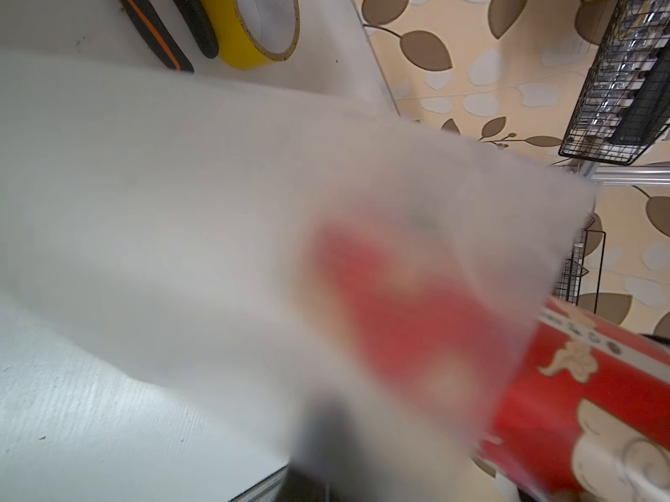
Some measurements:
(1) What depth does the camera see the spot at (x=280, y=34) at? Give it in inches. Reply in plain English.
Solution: It's roughly 11 in from the lens.
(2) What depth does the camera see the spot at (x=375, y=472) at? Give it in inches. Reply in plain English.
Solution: It's roughly 4 in from the lens.
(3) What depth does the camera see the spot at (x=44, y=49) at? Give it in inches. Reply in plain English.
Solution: It's roughly 7 in from the lens.
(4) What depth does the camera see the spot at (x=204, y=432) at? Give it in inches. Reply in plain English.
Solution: It's roughly 12 in from the lens.
